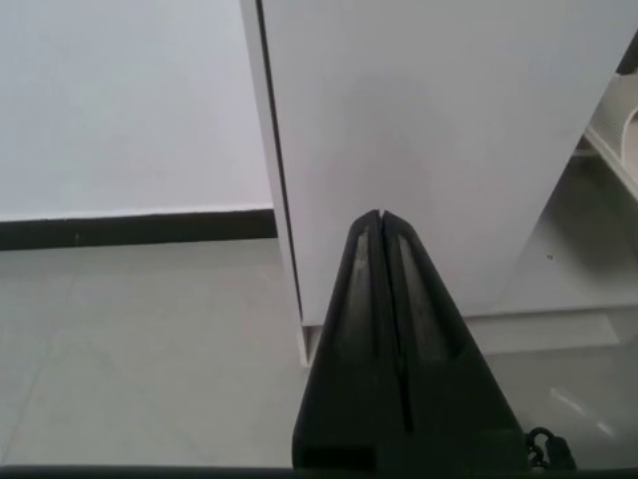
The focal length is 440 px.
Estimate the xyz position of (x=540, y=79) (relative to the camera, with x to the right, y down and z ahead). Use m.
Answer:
(0.164, -0.119, 0.309)

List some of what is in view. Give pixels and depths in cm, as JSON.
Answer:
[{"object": "grey floor", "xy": [95, 359], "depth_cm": 71.4}, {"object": "black baseboard", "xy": [95, 229], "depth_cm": 80.4}]

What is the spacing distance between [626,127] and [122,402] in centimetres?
74.7

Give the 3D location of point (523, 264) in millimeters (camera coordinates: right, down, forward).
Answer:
(290, 34, 596)

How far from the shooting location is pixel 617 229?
0.620 metres

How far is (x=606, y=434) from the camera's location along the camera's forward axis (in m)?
0.617

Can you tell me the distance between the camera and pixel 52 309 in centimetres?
76.9

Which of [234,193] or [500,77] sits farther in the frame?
[234,193]

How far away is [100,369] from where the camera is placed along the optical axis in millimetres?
705

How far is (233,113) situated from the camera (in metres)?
0.649

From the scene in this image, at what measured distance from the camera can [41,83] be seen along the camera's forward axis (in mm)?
616

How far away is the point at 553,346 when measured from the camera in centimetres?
69.4

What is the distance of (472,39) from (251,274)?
58.8 cm

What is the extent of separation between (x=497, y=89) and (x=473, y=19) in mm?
59

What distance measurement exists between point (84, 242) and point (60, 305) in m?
0.120

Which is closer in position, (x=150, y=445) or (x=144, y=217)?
(x=150, y=445)

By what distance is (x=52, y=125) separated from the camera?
26.13 inches

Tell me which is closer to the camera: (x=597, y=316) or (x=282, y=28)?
(x=282, y=28)
